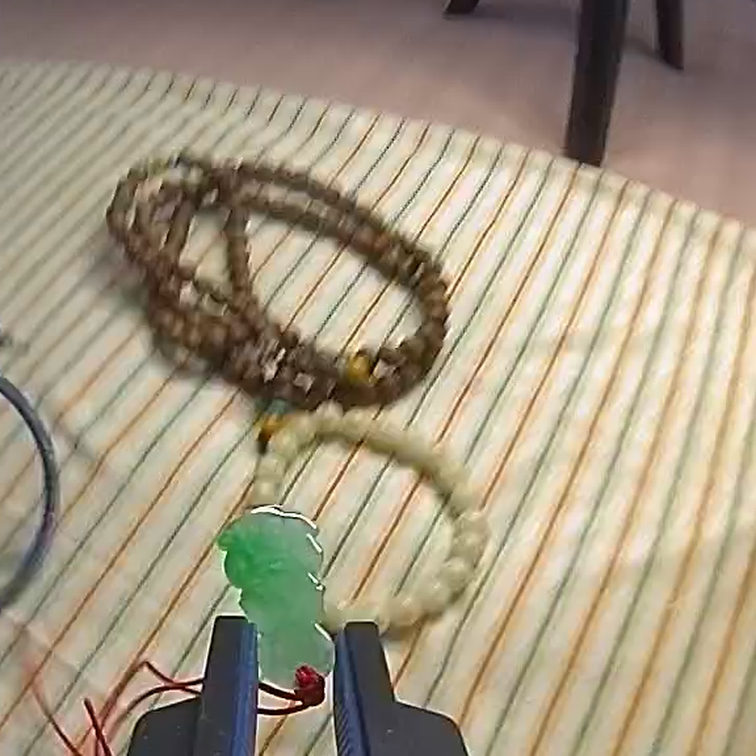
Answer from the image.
distance from camera to the green jade pendant = 13.1cm
the green jade pendant grip opening = 1.4cm
